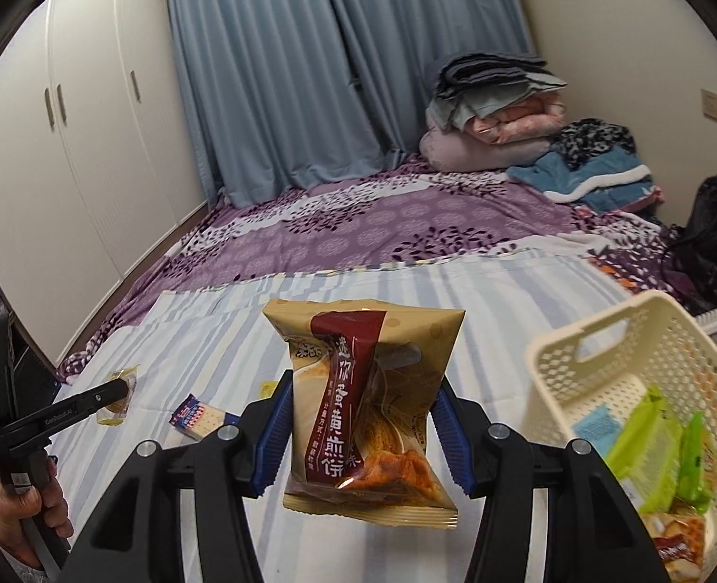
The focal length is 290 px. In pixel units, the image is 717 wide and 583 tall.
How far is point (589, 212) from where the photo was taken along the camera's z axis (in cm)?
66.5

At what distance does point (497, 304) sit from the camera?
0.38 m

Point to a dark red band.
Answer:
[338,407]

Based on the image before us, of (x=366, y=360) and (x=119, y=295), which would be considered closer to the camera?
(x=366, y=360)

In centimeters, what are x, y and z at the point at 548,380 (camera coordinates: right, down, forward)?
(15.3, 7.1, 19.2)

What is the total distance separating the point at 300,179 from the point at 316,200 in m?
0.28

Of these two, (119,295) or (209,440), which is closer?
(209,440)

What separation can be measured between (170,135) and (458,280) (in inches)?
56.76

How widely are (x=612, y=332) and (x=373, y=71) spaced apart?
4.375 feet

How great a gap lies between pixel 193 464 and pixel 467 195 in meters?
1.02

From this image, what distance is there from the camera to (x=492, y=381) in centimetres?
27.1

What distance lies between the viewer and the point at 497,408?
0.24 meters

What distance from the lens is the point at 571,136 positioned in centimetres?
75.4

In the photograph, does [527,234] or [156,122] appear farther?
[156,122]

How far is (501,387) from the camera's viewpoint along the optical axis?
0.859 feet

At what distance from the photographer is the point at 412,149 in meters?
1.33

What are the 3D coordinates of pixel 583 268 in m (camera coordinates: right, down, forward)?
(0.393, -0.043, 0.400)

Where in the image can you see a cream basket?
[602,347]

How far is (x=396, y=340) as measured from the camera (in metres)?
0.10
